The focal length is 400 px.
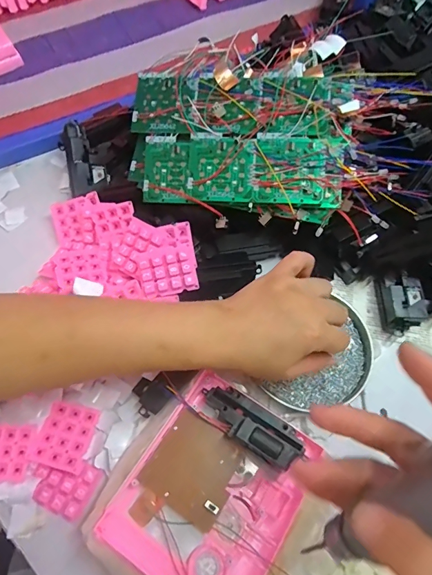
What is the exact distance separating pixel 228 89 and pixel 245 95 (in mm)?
20

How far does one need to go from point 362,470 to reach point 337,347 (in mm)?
140

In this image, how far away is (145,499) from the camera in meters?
0.340

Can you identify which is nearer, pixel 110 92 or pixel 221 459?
pixel 221 459

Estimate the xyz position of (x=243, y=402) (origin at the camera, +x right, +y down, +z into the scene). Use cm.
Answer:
(2.5, 10.4, 35.7)

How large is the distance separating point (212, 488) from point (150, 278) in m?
0.209

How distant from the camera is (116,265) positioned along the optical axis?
1.436ft

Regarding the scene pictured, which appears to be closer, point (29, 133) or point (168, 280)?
point (168, 280)

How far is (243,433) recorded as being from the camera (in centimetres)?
33.4

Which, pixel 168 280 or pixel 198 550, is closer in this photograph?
pixel 198 550

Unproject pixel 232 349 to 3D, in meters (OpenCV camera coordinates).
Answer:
(0.013, 0.049, 0.311)

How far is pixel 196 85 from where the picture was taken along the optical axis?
453 millimetres

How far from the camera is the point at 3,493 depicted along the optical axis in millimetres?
360

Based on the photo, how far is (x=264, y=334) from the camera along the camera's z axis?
0.316 metres

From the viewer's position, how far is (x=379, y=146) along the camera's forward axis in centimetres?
43.4

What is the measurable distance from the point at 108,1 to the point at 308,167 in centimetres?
53.3

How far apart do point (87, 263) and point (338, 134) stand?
0.308m

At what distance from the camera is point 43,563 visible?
1.133 feet

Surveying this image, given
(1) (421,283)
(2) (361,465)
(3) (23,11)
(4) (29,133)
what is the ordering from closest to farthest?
(2) (361,465) → (1) (421,283) → (4) (29,133) → (3) (23,11)

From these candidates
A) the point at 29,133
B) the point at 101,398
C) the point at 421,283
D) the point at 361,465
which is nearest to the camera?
the point at 361,465

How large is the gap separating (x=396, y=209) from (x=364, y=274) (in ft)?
0.271

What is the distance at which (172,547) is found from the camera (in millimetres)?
326

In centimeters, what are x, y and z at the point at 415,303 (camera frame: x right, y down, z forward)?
(21.8, 1.8, 43.3)
